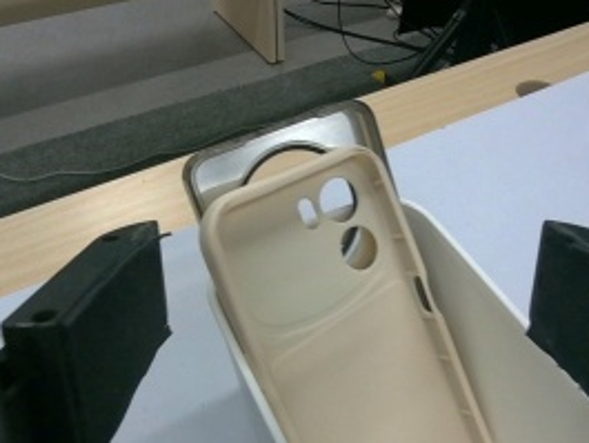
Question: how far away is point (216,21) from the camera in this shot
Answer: 2012 mm.

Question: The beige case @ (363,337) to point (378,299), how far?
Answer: 16 mm.

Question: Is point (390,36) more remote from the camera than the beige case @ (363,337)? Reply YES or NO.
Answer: YES.

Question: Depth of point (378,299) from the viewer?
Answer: 195 mm.

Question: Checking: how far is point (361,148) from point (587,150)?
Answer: 287 mm.

